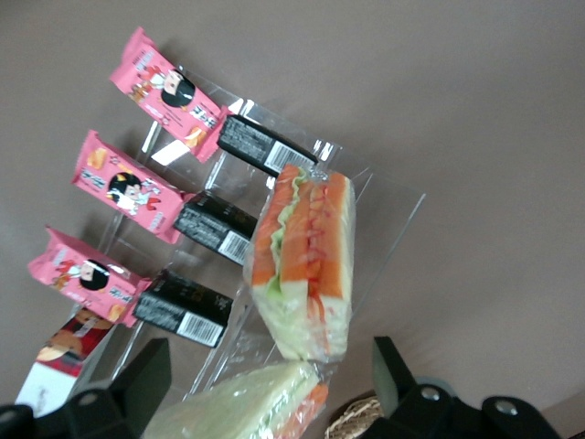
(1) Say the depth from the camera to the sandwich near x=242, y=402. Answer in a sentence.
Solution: I'd estimate 0.255 meters.
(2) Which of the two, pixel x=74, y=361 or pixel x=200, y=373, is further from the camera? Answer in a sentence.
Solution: Pixel x=200, y=373 is farther.
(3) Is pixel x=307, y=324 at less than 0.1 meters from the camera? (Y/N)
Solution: N
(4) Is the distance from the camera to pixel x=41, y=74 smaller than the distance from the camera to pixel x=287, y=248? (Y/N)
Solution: N
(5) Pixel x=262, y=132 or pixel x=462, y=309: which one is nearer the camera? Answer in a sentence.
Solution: Pretty sure it's pixel x=262, y=132.
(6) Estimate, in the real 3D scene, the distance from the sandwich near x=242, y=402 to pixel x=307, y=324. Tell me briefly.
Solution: ~0.125 meters
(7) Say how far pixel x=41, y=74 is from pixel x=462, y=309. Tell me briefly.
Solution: roughly 0.562 meters
